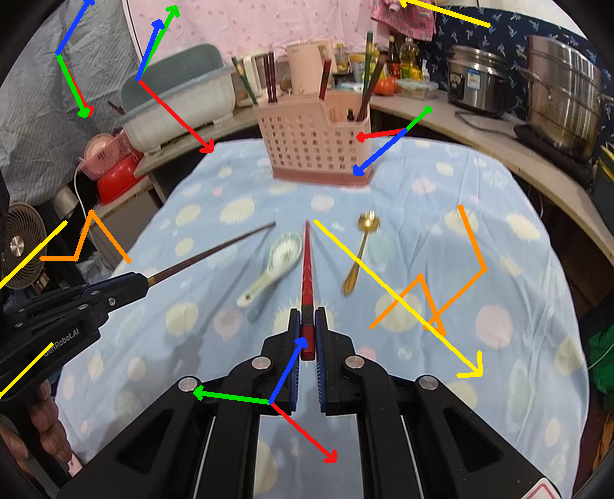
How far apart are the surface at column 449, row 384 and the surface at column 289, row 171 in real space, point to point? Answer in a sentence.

The segment joining the surface at column 449, row 384 and the surface at column 289, row 171 has a length of 39.3 cm.

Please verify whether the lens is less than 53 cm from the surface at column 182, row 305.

yes

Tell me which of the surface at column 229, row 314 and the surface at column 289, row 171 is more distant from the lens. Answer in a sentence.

Between the surface at column 229, row 314 and the surface at column 289, row 171, the more distant from the lens is the surface at column 289, row 171.

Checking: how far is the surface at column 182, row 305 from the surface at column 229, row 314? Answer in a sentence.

The actual distance between the surface at column 182, row 305 and the surface at column 229, row 314 is close to 7.1 cm.

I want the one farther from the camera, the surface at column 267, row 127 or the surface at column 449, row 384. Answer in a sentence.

Between the surface at column 267, row 127 and the surface at column 449, row 384, the greater distance from the camera belongs to the surface at column 267, row 127.

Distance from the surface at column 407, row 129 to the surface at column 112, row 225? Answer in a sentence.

The surface at column 407, row 129 lies at a distance from the surface at column 112, row 225 of about 106.7 cm.

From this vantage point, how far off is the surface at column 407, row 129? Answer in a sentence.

Along the camera's viewing axis, the surface at column 407, row 129 is 66.6 cm out.

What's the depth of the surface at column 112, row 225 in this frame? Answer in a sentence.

Seen from the camera, the surface at column 112, row 225 lies at a depth of 62.4 cm.

